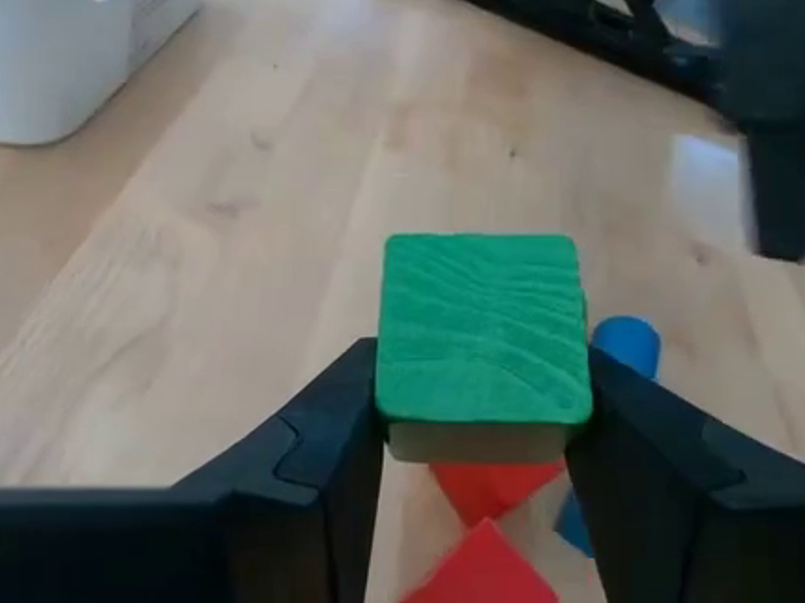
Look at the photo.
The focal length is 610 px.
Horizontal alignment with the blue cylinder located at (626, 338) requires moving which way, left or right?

Right.

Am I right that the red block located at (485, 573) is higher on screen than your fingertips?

No.

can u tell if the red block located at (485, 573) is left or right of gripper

Right.

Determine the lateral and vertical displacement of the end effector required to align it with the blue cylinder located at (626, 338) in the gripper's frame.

Right: 8.0 centimeters, down: 5.9 centimeters.

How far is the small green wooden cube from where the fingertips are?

Roughly 2.5 centimeters.

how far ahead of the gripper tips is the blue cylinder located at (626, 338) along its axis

Roughly 13.8 centimeters.

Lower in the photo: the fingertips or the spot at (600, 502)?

The spot at (600, 502).

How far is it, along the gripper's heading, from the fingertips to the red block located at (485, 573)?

Roughly 3.5 centimeters.

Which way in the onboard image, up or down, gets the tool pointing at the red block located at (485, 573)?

Down.

